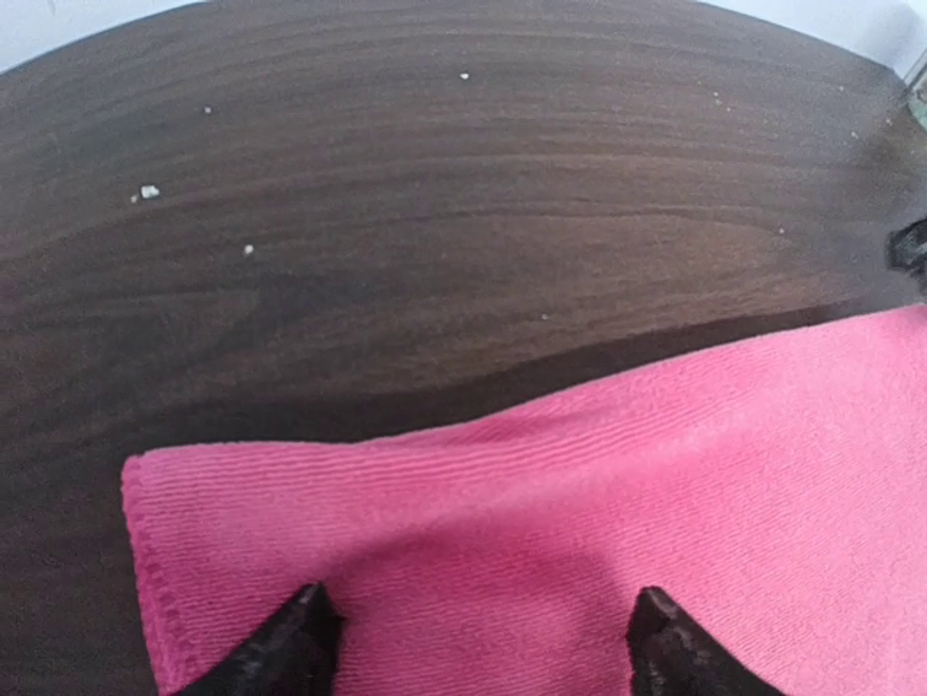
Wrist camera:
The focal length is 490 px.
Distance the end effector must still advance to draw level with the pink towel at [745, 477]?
2.9 cm.
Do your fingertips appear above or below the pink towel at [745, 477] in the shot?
Below.
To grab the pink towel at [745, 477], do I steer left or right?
Right.
